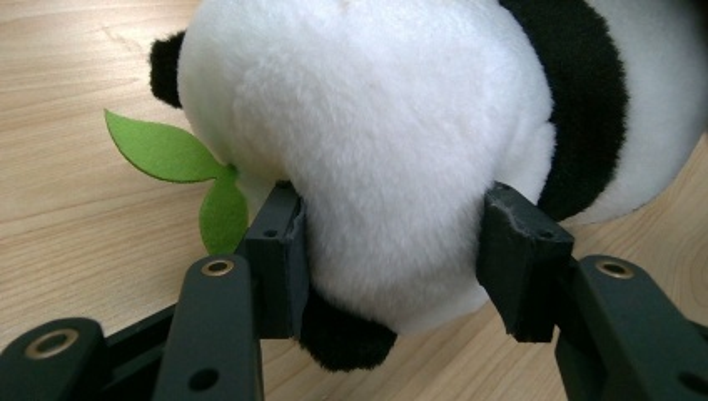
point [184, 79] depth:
9.8 centimeters
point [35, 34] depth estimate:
19.5 centimeters
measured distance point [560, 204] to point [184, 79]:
11.7 centimeters
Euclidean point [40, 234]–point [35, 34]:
12.9 centimeters
